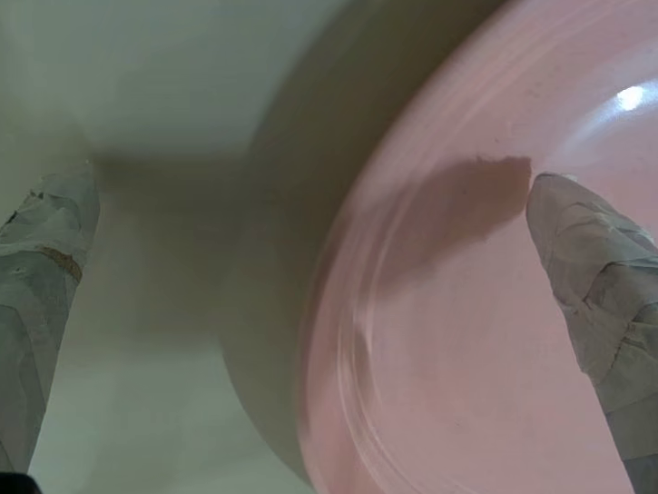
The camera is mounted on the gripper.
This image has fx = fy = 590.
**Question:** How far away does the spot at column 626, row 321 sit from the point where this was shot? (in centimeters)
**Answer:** 10.0cm

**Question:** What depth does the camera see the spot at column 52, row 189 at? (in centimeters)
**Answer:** 11.2cm

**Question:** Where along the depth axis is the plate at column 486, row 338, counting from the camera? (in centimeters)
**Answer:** 16.2cm

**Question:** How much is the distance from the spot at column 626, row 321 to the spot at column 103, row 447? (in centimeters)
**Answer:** 13.2cm

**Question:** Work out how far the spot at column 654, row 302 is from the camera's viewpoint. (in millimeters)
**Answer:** 98mm

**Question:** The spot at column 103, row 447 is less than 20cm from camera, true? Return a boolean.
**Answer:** true

